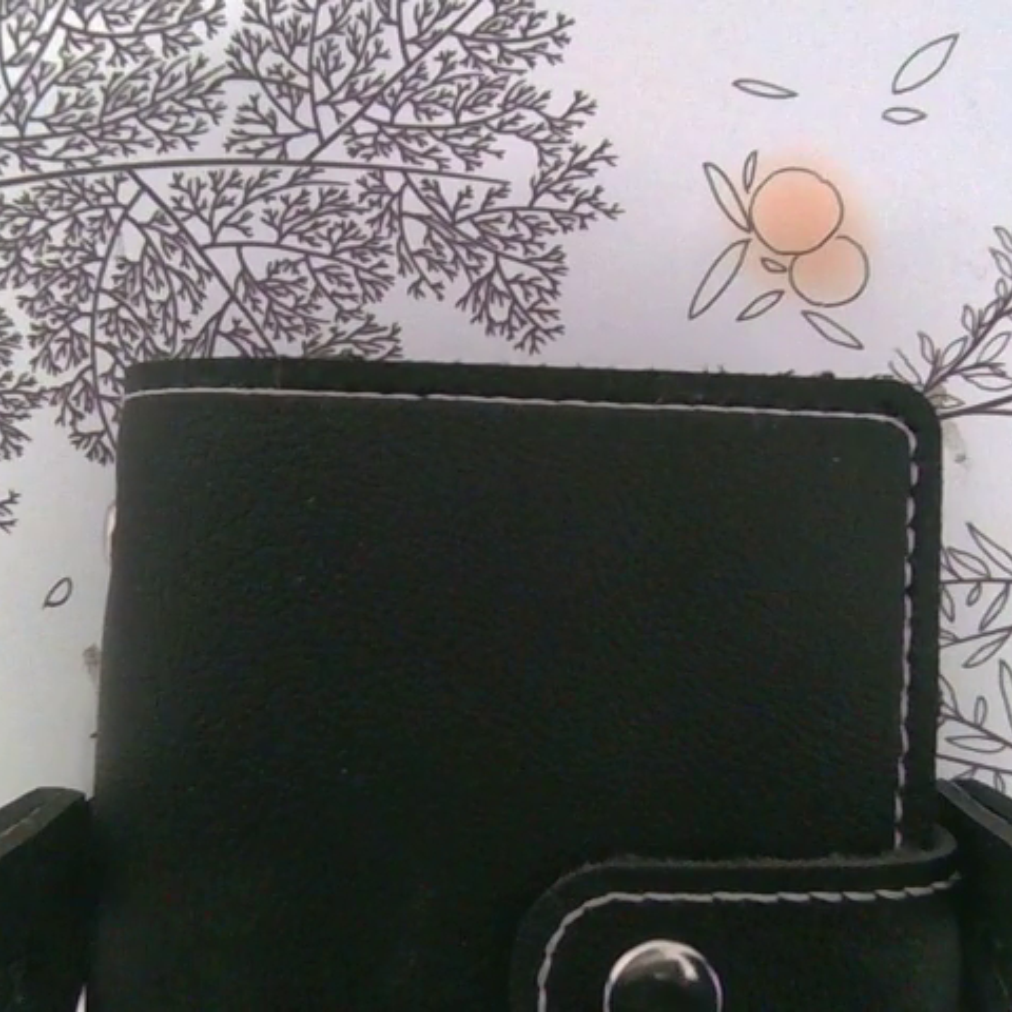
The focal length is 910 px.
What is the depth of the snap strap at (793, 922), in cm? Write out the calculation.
Physical span ≈ 3.7 cm
Edge pixels: (521, 922), (958, 922)
Span in pixels = 958 - 521 = 437 px
Depth = focal length · physical span / span in pixels = 910 · 3.7 / 437 = 7.7 cm
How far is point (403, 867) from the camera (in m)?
0.08
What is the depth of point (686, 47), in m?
0.10
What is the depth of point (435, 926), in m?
0.08
